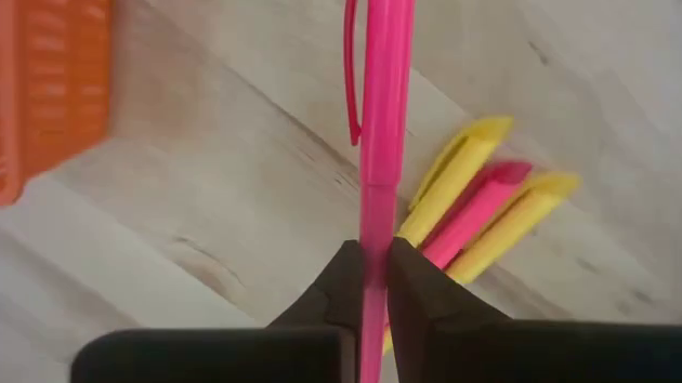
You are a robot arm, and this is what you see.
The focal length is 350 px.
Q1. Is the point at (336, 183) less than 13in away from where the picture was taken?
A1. yes

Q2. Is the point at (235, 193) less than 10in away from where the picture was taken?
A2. yes

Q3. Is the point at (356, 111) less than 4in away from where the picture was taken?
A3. no

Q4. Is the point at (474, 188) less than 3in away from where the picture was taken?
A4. no

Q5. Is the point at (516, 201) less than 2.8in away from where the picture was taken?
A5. no

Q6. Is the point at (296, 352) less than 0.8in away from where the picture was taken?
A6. no

